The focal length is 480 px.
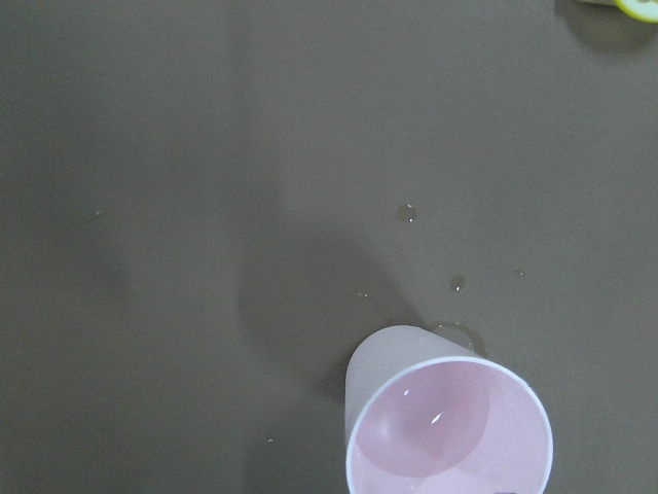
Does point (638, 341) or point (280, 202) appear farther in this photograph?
point (638, 341)

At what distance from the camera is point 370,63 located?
0.236 metres

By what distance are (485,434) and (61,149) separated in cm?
24.1

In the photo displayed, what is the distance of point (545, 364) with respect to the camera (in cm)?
26.0

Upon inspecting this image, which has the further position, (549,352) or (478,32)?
(549,352)

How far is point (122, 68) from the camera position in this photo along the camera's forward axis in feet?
0.741

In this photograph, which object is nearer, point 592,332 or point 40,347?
point 40,347

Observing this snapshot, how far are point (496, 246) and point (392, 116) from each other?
8.6 cm

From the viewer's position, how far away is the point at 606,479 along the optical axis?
271 millimetres

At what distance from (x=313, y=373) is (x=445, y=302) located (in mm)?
79

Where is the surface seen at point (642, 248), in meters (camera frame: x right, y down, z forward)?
(0.169, -0.001, 0.258)

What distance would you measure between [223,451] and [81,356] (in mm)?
86

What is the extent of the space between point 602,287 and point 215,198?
211mm

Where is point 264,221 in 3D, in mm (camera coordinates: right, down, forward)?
(-32, -14, 239)

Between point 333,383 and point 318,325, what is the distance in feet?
0.105

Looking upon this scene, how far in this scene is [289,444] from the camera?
0.252 metres

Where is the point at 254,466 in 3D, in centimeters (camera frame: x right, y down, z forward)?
(-3.9, 11.4, 25.2)

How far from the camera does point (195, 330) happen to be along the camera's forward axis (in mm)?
242

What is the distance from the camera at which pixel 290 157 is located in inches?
9.33

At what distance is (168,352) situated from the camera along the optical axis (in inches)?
9.51

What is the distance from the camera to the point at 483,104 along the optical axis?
0.243 m
